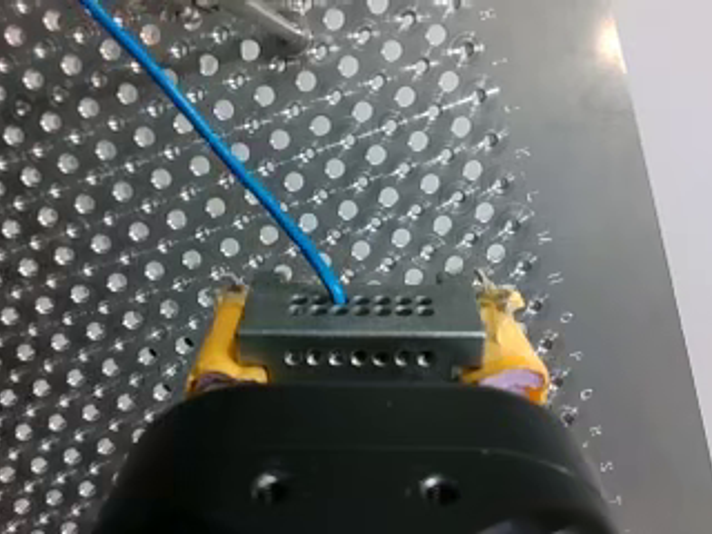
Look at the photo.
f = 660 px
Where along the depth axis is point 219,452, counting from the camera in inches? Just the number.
3.1

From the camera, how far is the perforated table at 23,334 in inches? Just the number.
13.4

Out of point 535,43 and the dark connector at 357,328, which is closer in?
dark connector at 357,328

